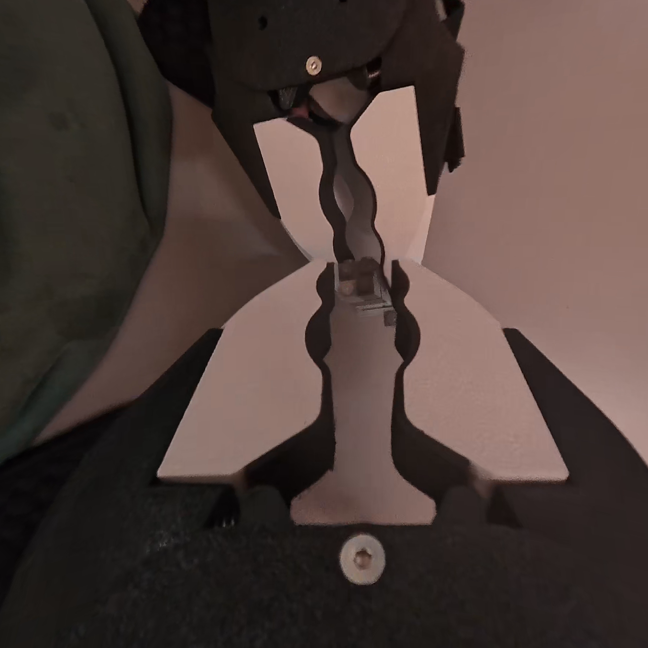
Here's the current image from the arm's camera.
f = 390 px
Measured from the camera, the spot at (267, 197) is 16.9 centimetres away.
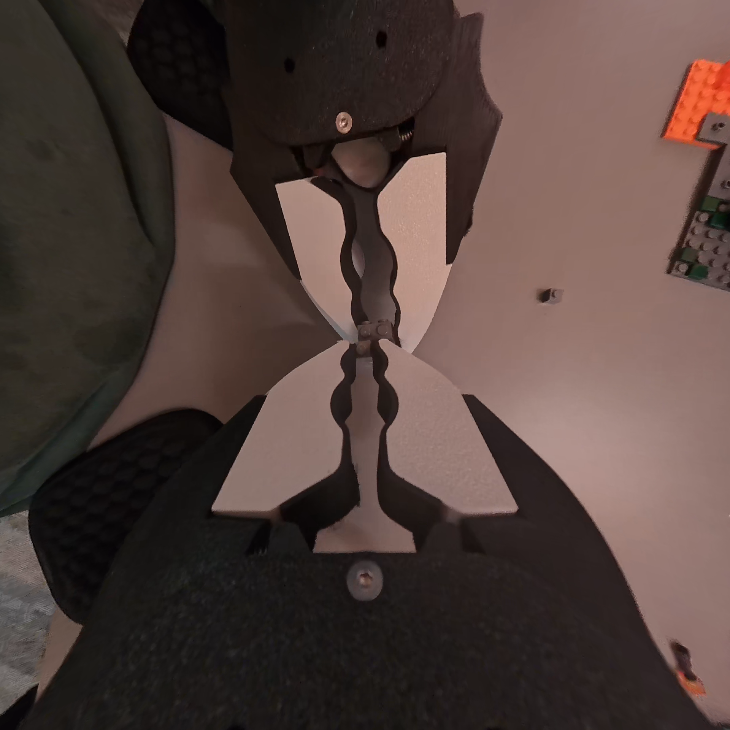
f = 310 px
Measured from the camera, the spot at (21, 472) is 22.9 centimetres away.
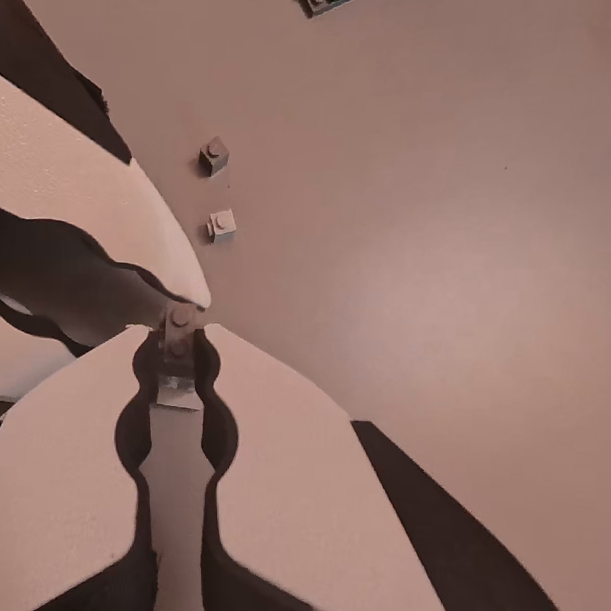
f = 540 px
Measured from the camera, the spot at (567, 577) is 21.2 centimetres away.
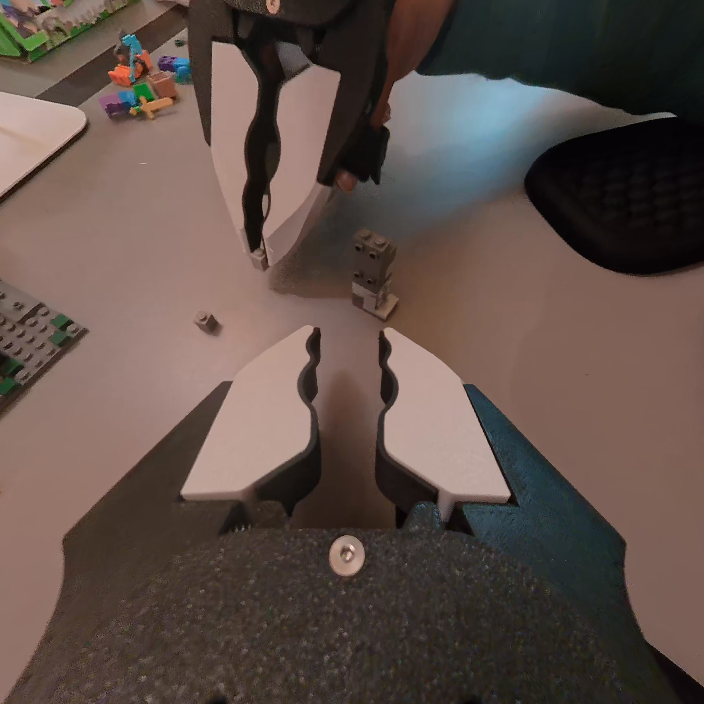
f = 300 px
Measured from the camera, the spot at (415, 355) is 10.7 centimetres away.
